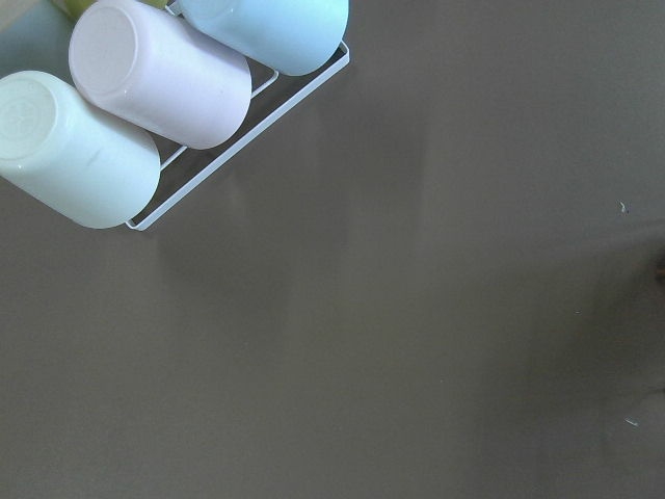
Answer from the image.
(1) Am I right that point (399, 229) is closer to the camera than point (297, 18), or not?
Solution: no
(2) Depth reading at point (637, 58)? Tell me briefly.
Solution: Approximately 386 millimetres.
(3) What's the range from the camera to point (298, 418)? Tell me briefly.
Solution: Somewhere near 382 millimetres.
